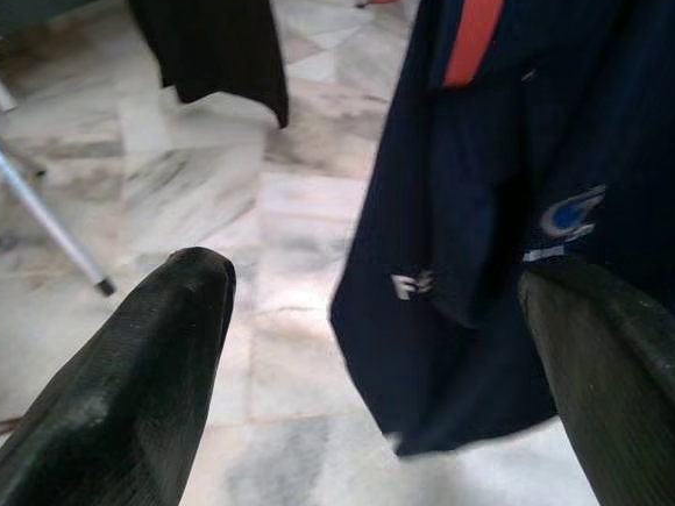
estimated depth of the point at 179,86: 106.4 centimeters.
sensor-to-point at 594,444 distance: 7.5 centimeters.
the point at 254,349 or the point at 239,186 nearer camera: The point at 254,349.
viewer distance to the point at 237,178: 105.8 centimeters.
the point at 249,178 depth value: 105.5 centimeters.
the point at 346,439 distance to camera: 74.8 centimeters.
